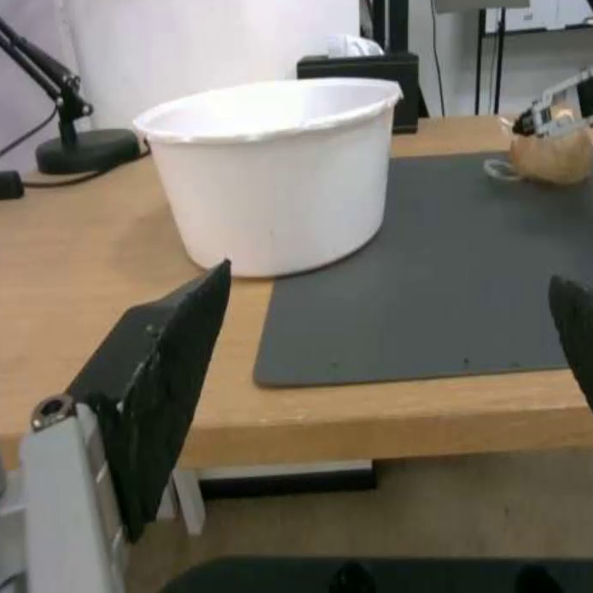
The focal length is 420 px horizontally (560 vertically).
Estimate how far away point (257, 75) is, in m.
0.797
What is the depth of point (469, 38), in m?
2.795
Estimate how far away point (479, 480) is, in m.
1.194
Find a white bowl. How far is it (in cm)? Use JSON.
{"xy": [280, 165], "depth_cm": 28.1}
